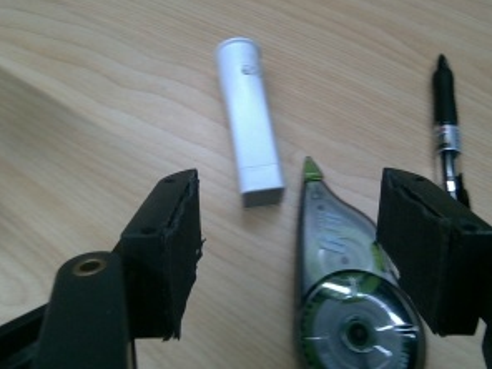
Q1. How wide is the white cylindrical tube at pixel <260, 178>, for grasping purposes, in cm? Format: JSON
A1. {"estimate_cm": 1.9}

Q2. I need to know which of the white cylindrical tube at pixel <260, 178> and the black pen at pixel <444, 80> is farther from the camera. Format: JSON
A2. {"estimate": "black pen"}

